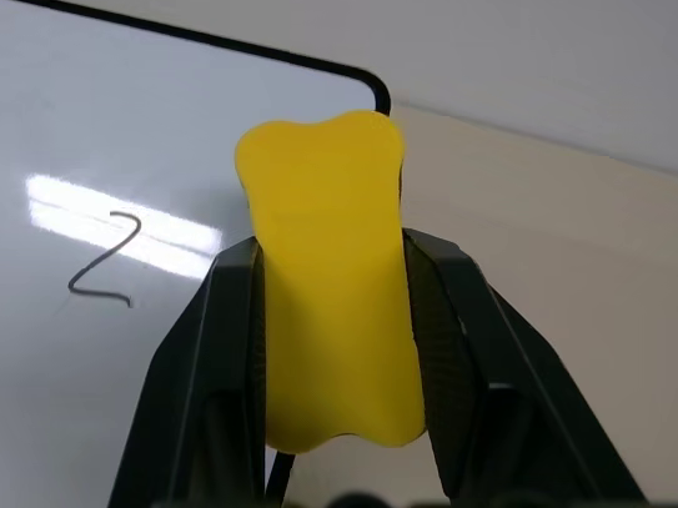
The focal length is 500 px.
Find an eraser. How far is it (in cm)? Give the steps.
Pixel: (330, 283)
Edges: (317, 123), (341, 435)
Size in the image = √((341 - 317)² + (435 - 123)²) = 313 px
Real size ≈ 6.2 cm
Distance = focal length × real size / size in the image = 500 × 6.2 / 313 = 9.9 cm
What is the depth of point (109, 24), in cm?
18.3
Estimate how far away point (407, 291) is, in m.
0.09
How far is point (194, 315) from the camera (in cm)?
7.4
